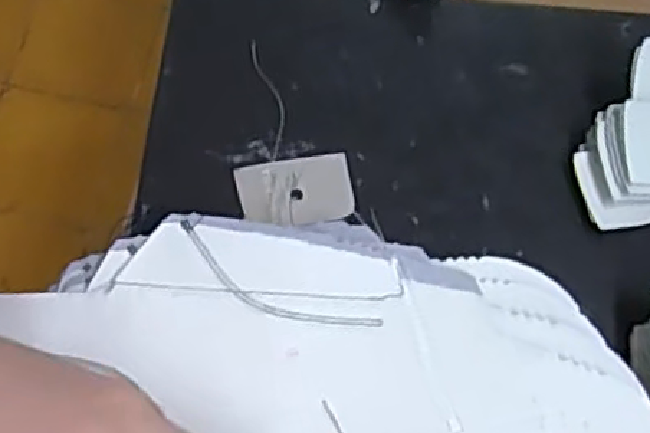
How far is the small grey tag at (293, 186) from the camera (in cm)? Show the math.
Edge pixels: (237, 199), (352, 185)
True size ≈ 5.3 cm
Size in the image = √((352 − 237)² + (199 − 185)²) = 116 px
Focal length ≈ 850 px
Depth = focal length × true size / size in the image = 850 × 5.3 / 116 = 38.8 cm
